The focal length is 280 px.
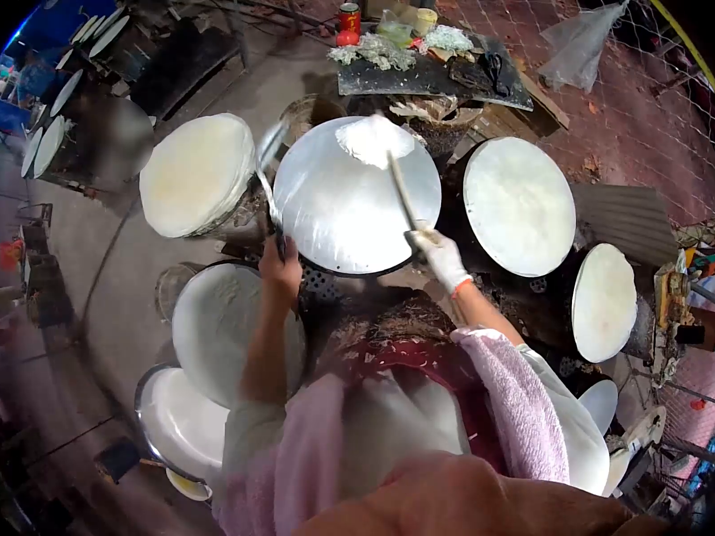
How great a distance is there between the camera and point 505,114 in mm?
1296

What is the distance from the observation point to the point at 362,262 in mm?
611

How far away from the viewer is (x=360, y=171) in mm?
619

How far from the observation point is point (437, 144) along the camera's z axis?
86.9 centimetres

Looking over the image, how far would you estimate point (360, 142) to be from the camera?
0.591 m

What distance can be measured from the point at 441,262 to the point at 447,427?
33.5 cm

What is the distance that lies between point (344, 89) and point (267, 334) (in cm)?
62.5

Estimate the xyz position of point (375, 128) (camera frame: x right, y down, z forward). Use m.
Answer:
(0.044, -0.334, 0.599)

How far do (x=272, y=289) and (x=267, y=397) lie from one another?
184mm

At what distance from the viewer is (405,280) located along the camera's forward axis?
1464 mm

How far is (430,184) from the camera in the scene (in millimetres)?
615

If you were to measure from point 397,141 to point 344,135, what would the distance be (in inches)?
5.02

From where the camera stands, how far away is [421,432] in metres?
0.213

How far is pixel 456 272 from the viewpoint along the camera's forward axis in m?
0.492

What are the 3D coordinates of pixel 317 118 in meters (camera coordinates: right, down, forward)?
(-0.178, -0.685, 1.113)

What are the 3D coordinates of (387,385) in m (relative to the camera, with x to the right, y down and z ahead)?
(0.035, 0.136, 0.298)
